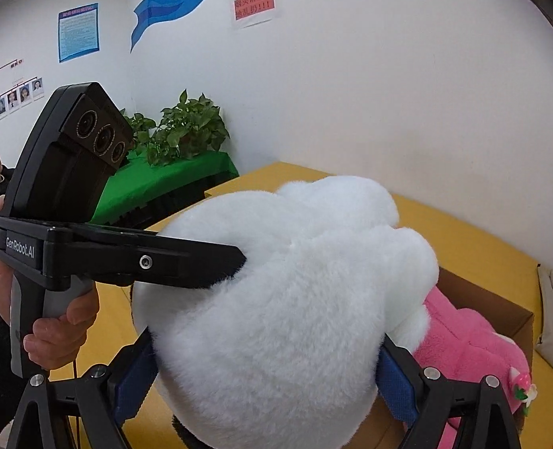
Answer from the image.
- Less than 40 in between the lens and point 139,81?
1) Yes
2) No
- 2
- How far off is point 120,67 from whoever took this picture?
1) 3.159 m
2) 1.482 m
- 2
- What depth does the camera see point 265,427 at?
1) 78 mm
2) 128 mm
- 1
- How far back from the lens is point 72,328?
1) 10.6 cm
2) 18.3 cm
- 1
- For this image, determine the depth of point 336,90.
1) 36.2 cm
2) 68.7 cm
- 2
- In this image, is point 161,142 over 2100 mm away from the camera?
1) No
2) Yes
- 1
